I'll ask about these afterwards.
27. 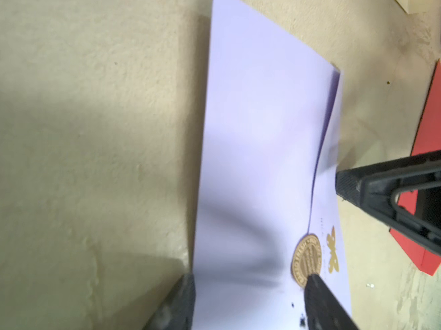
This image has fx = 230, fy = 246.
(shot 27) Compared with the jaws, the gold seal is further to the right in the image.
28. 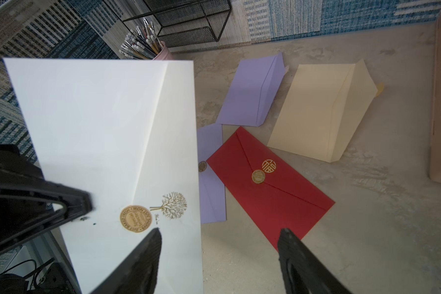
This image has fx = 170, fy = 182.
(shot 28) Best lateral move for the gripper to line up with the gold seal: left.
